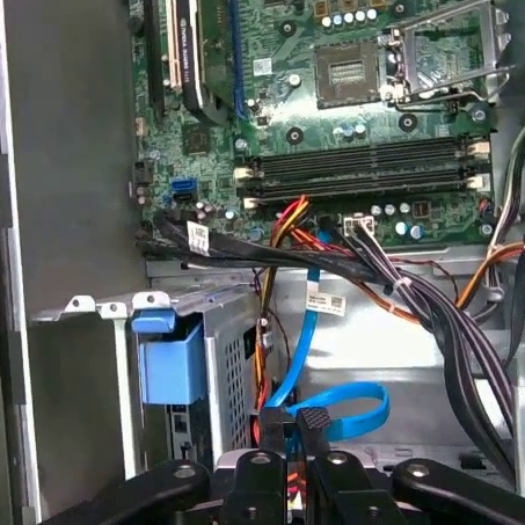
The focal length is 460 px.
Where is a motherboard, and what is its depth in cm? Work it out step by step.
Pixel: (329, 85)
Edges: (136, 108), (491, 108)
Span in pixels = 491 − 136 = 355 px
Physical span ≈ 24.6 cm
Distance from the camera = focal length × physical span ÷ span in pixels = 460 × 24.6 ÷ 355 = 31.9 cm
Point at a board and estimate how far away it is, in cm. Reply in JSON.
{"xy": [289, 58], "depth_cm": 31.7}
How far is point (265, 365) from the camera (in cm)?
27.4
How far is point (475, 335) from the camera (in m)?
0.224
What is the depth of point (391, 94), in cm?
30.1
